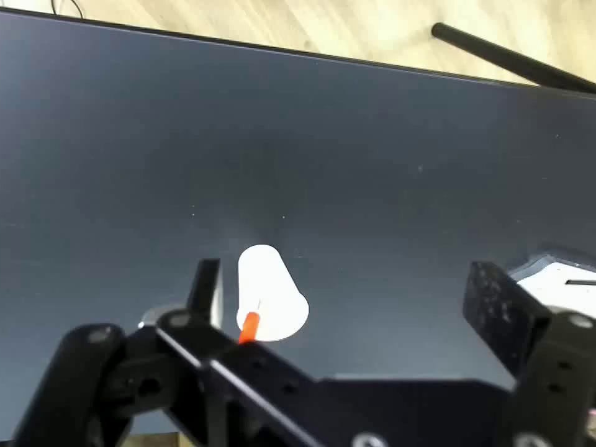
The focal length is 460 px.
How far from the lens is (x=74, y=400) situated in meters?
0.084

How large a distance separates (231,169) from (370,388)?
0.483 metres

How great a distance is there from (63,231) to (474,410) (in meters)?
0.567

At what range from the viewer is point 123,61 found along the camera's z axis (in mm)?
459

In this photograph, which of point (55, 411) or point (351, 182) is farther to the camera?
point (351, 182)

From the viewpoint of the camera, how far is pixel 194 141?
0.528 meters

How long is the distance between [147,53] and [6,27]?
132mm

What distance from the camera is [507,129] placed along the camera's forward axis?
2.039ft

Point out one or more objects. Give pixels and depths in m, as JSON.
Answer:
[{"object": "marker", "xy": [249, 328], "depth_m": 0.555}, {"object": "cup", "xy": [268, 279], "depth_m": 0.576}]

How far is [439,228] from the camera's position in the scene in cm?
69.5

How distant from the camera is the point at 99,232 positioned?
56.4 cm

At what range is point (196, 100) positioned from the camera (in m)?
0.500

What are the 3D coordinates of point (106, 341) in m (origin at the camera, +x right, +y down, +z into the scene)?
(-0.044, 0.027, 0.102)

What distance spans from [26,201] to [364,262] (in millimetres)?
467

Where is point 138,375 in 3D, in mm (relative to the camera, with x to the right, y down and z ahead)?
(-39, 37, 109)

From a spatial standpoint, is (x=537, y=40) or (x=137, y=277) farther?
(x=537, y=40)

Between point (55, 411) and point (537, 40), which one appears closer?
point (55, 411)

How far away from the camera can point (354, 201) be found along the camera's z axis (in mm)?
630
